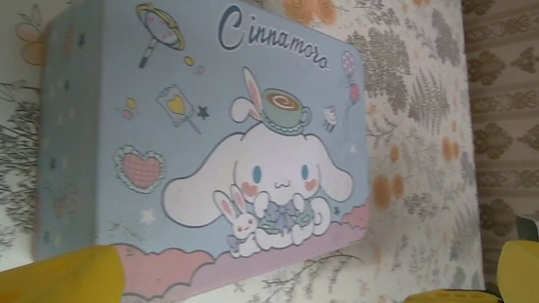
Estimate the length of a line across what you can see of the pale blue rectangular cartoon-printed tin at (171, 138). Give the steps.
Actual size ≈ 17.9 cm
Opposite edges: (42, 132), (365, 147)
Size in the image = √((365 − 42)² + (147 − 132)²) = 323 px
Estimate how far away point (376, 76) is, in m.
0.434
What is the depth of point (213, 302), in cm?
23.9
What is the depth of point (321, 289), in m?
0.321
